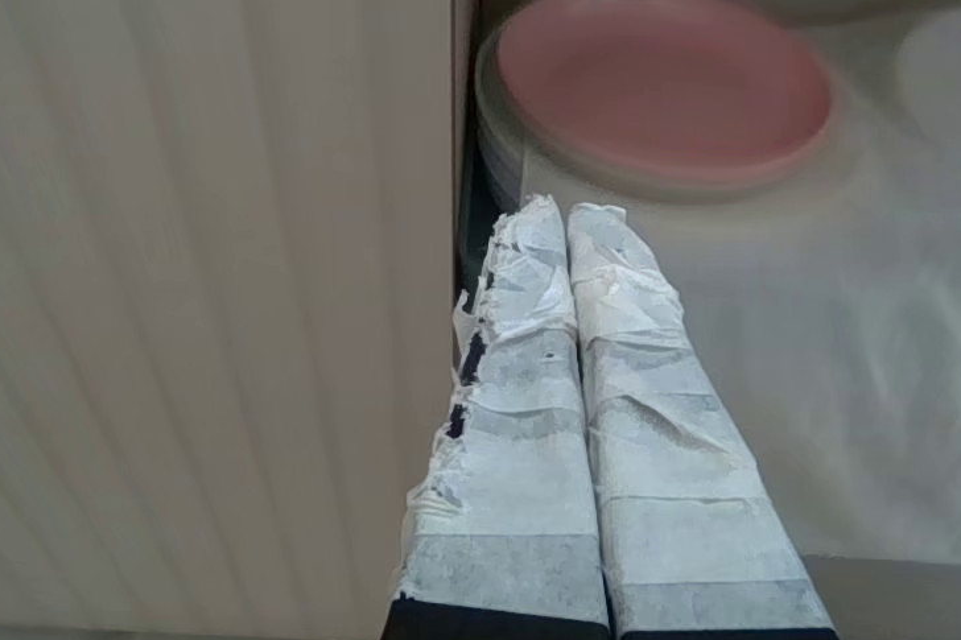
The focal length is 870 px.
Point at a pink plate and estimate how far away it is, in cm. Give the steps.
Pixel: (664, 85)
Opposite edges: (498, 48), (827, 120)
Apparent size = sqrt((827 - 498)^2 + (120 - 48)^2) = 337 px
Actual size: about 18.7 cm
Distance from the camera = focal length * actual size / apparent size = 870 * 18.7 / 337 = 48.3 cm
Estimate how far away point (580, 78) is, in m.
0.51
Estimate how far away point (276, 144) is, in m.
0.34
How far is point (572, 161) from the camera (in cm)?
44.1
